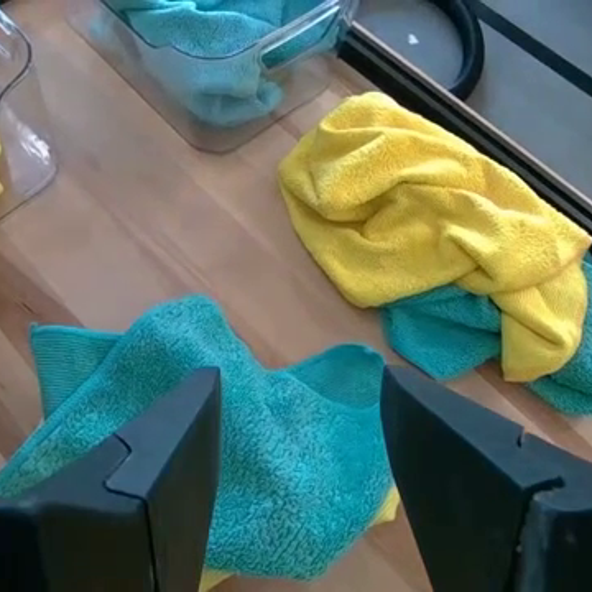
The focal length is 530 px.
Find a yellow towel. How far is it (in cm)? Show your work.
Location: (418, 219)
Opposite edges: (293, 151), (580, 327)
Size in pixels = √((580 − 293)² + (327 − 151)²) = 337 px
Actual size ≈ 23.3 cm
Depth = focal length × actual size ÷ size in pixels = 530 × 23.3 ÷ 337 = 36.6 cm
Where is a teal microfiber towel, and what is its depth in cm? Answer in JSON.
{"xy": [305, 474], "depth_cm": 29.0}
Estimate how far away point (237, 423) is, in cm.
29.2
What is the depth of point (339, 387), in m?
0.352
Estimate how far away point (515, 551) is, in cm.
6.2
